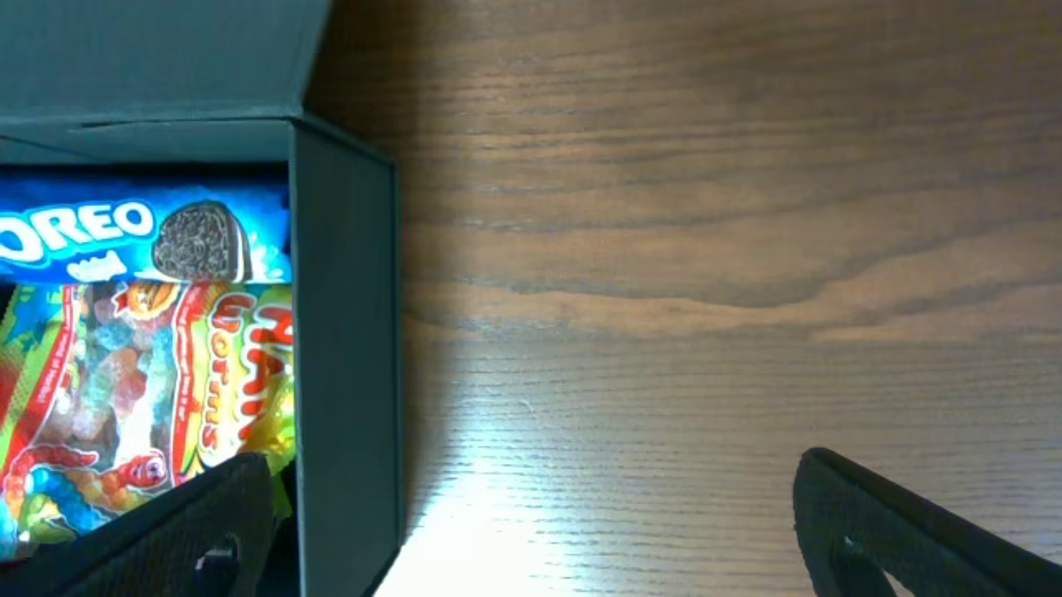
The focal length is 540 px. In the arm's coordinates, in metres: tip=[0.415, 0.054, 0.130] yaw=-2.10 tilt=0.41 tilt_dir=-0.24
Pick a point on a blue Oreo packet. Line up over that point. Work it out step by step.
Blue Oreo packet: pixel (93, 226)
Spot straight below the gripper: (567, 364)
Error right in the image ~ -0.185 m
Error up in the image ~ 0.056 m
Image right, in the arm's axes = (cos(yaw), sin(yaw)) = (cos(-2.10), sin(-2.10)) = (-0.505, -0.863)
Image up, in the arm's axes = (-sin(yaw), cos(yaw)) = (0.863, -0.505)
Move = error right * image right + error up * image up = -0.185 * (-0.505, -0.863) + 0.056 * (0.863, -0.505) = (0.142, 0.131) m
Target = tip + move = (0.415, 0.054) + (0.142, 0.131) = (0.557, 0.185) m
Length of the move = sqrt(0.142**2 + 0.131**2) = 0.193 m
Already lined up (within 0.02 m)? 0.193 >= 0.02, so no
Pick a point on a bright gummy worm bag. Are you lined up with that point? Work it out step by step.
Bright gummy worm bag: pixel (150, 364)
Spot straight below the gripper: (567, 364)
Error right in the image ~ -0.178 m
Error up in the image ~ 0.000 m
Image right, in the arm's axes = (cos(yaw), sin(yaw)) = (cos(-2.10), sin(-2.10)) = (-0.505, -0.863)
Image up, in the arm's axes = (-sin(yaw), cos(yaw)) = (0.863, -0.505)
Move = error right * image right + error up * image up = -0.178 * (-0.505, -0.863) + 0.000 * (0.863, -0.505) = (0.090, 0.154) m
Target = tip + move = (0.415, 0.054) + (0.090, 0.154) = (0.505, 0.208) m
Length of the move = sqrt(0.090**2 + 0.154**2) = 0.178 m
Lined up (within 0.02 m)? 0.178 >= 0.02, so no
